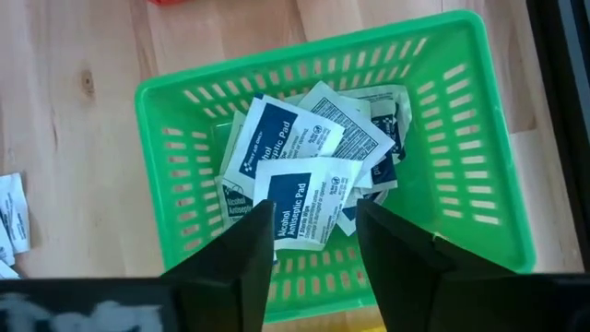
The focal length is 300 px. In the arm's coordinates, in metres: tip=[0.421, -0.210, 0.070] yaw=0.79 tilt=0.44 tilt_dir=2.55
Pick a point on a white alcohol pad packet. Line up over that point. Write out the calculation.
White alcohol pad packet: at (306, 184)
Spot straight below the gripper: (321, 210)
Offset right in the picture ≈ -0.008 m
Offset up in the picture ≈ 0.012 m
Picture right, in the arm's axes = (cos(yaw), sin(yaw)) = (cos(0.79), sin(0.79)) = (0.704, 0.710)
Picture up, in the arm's axes = (-sin(yaw), cos(yaw)) = (-0.710, 0.704)
Move = offset right × picture right + offset up × picture up = -0.008 × (0.704, 0.710) + 0.012 × (-0.710, 0.704) = (-0.014, 0.003) m
Target = tip + move = (0.421, -0.210) + (-0.014, 0.003) = (0.407, -0.207) m
Distance to move = √((-0.014)² + 0.003²) = 0.014 m
Lined up before moving (within 0.02 m)? 0.014 < 0.02, so yes
